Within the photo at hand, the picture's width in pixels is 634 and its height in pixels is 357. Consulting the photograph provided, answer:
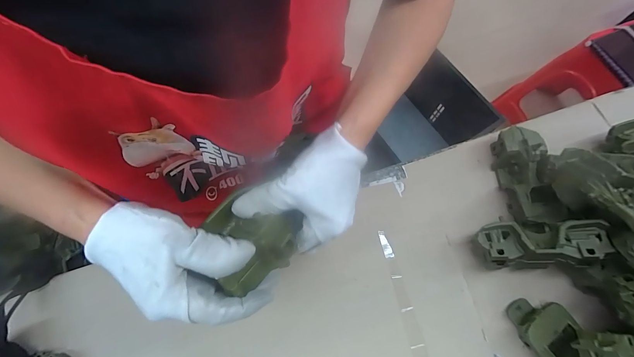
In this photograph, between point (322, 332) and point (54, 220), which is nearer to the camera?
point (54, 220)

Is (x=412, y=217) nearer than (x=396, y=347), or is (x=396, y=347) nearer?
(x=396, y=347)

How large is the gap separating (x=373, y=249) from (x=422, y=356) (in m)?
0.17

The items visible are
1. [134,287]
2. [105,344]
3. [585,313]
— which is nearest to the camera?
[134,287]

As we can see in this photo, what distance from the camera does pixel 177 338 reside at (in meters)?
0.45

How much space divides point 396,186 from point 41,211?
1.563 feet

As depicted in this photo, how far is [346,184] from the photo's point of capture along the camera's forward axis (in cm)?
25.2

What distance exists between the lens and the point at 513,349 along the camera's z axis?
452 mm

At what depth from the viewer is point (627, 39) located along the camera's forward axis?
3.214ft

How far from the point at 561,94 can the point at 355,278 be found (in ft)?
5.13

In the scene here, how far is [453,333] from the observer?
1.505 ft

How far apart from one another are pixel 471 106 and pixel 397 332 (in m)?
0.95

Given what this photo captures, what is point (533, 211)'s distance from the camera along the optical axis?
468 millimetres

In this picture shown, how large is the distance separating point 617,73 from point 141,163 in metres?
1.30

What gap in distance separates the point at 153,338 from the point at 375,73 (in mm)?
492

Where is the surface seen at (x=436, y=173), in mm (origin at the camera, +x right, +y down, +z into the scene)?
(221, -10, 542)

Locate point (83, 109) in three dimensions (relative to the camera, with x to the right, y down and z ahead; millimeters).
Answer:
(-130, -38, 163)

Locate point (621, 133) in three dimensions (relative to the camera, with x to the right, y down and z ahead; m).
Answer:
(0.552, -0.082, 0.533)

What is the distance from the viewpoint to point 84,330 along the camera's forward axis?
1.461 feet

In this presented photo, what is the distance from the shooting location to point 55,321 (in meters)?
0.45

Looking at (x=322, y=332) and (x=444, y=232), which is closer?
(x=322, y=332)

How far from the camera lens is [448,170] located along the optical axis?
21.47 inches

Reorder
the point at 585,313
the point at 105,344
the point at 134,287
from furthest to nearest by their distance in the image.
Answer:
the point at 585,313 → the point at 105,344 → the point at 134,287
